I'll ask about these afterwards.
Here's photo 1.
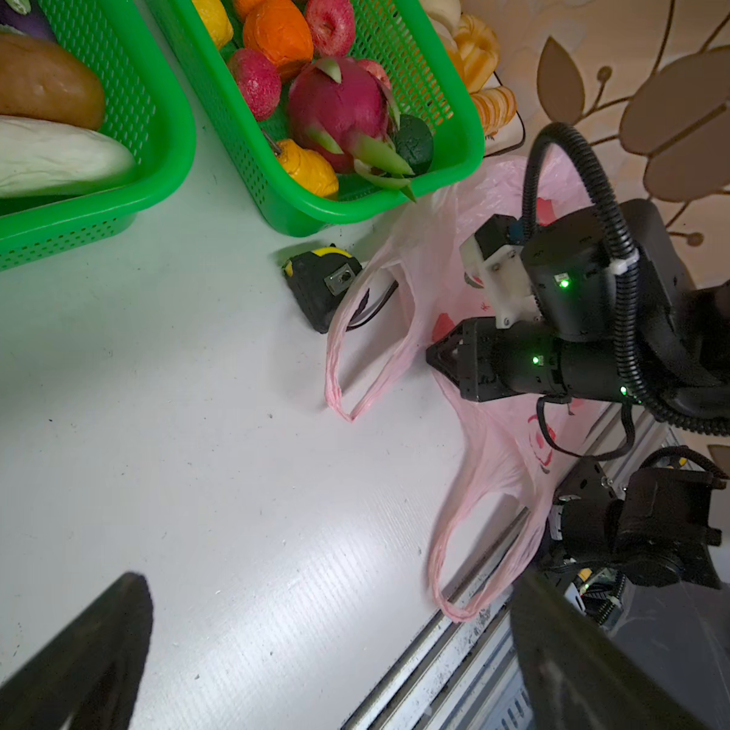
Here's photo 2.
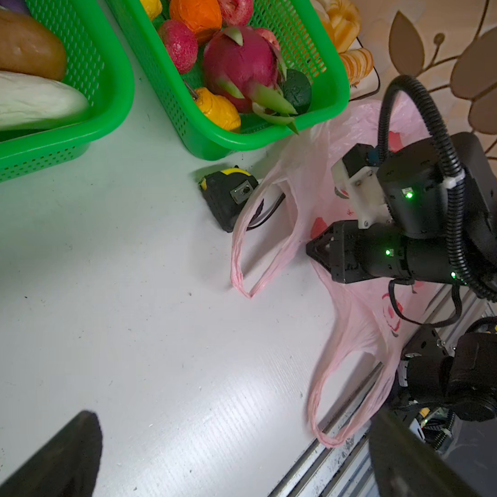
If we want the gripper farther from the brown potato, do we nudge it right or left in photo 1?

right

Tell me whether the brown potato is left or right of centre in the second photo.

left

